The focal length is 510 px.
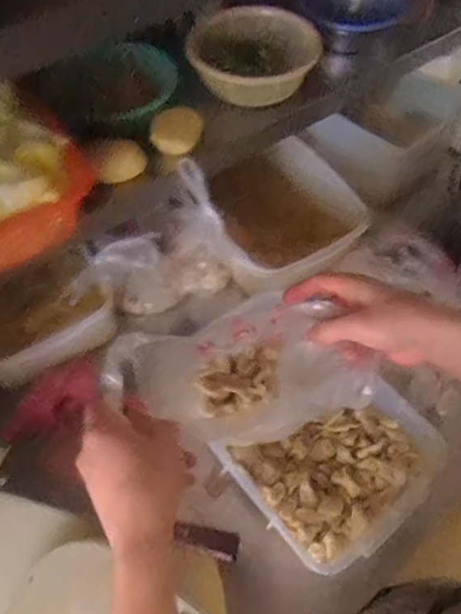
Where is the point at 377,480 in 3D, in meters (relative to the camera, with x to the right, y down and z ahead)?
(0.174, 0.206, 0.601)

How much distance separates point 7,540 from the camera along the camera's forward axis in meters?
0.592

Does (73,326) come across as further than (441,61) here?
No

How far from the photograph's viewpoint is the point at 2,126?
51.3 cm

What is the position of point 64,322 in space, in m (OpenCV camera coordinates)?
(-0.237, 0.023, 0.724)

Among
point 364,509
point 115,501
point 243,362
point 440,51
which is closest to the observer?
point 115,501

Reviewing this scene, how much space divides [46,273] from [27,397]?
7.23 inches

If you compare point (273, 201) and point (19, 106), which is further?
point (273, 201)

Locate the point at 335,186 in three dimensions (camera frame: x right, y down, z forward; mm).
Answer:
(177, -203, 845)

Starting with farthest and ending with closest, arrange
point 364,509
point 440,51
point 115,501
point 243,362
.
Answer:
point 440,51 > point 364,509 > point 243,362 > point 115,501

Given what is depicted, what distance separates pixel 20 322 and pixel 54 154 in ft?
0.900

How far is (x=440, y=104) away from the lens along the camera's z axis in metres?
0.921

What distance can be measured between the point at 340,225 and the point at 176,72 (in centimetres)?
38.0

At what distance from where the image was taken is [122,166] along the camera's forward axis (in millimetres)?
604

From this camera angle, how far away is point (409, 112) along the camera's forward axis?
0.945 m

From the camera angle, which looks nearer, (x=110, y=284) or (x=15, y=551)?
(x=15, y=551)

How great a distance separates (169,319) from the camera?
84.9 cm

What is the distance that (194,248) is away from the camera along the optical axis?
762 millimetres

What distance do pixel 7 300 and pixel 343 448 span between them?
18.82 inches

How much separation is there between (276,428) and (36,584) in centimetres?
31.6

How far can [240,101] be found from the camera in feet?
2.236

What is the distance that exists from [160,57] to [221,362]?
17.49 inches

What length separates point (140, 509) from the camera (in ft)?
1.094
